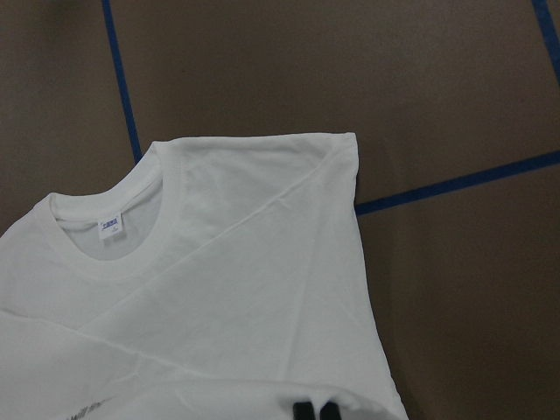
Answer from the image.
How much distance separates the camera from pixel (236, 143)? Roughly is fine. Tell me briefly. Maybe 398 millimetres.
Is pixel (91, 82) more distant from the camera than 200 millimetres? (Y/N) Y
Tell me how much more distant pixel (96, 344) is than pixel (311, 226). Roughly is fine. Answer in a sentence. Pixel (96, 344) is 59 millimetres farther back.
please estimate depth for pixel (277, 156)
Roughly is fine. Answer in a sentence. It's about 384 millimetres away.
